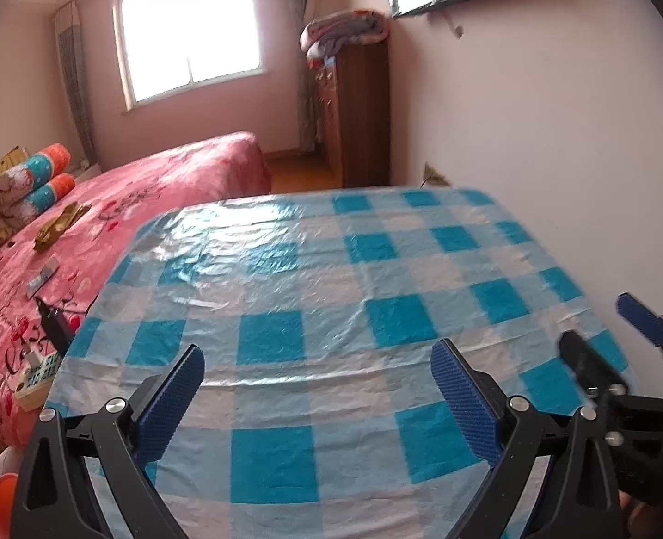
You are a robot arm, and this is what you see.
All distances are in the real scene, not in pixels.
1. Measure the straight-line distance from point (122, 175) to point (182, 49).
160 cm
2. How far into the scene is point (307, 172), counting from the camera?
212 cm
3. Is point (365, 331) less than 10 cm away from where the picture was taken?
no
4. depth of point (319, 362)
21 cm
